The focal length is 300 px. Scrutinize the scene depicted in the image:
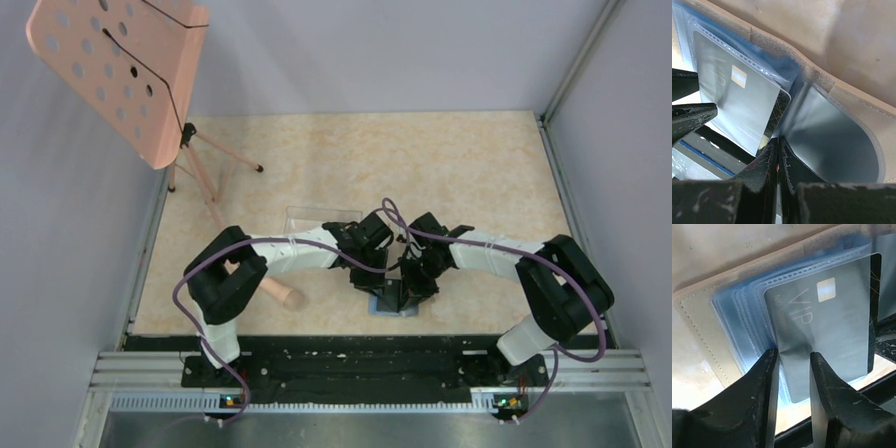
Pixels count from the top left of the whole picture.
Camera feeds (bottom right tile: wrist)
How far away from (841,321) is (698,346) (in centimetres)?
7.0

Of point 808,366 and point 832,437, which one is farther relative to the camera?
point 808,366

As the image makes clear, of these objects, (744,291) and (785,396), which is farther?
(785,396)

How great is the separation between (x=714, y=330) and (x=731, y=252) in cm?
4.0

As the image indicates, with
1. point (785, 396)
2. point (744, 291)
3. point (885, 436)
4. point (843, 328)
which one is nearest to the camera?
point (885, 436)

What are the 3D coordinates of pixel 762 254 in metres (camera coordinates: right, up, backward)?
(-0.009, 0.035, -0.125)

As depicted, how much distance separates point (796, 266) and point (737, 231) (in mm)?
28

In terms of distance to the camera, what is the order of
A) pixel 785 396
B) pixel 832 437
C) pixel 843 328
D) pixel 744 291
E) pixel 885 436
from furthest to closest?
pixel 785 396 → pixel 843 328 → pixel 744 291 → pixel 832 437 → pixel 885 436

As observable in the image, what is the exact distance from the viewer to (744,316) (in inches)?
5.30

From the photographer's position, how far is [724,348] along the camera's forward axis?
150 millimetres

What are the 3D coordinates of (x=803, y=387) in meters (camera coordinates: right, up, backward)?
(0.011, -0.029, -0.168)

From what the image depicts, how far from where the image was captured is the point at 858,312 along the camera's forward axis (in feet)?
0.480

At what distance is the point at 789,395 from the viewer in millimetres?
170

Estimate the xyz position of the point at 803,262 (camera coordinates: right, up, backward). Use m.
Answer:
(0.008, 0.032, -0.128)

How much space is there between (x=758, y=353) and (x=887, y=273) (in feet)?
0.249

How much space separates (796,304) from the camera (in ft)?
0.436

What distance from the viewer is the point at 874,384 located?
0.248m

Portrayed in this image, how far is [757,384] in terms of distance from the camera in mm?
101

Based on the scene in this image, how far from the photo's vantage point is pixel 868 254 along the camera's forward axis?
5.08 inches

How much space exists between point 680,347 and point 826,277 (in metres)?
0.074

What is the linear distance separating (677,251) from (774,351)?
6.2 centimetres

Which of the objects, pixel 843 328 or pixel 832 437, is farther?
pixel 843 328

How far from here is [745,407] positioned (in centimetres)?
8.1
